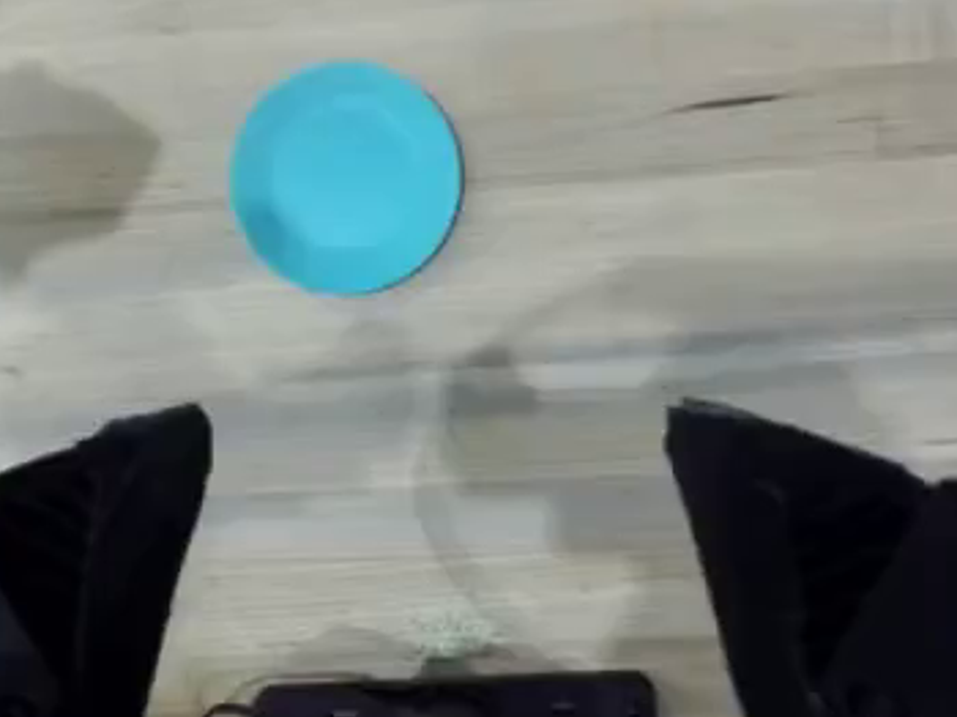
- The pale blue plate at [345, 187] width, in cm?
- Approx. 11.5 cm.
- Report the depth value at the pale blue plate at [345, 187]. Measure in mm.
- Approx. 496 mm.
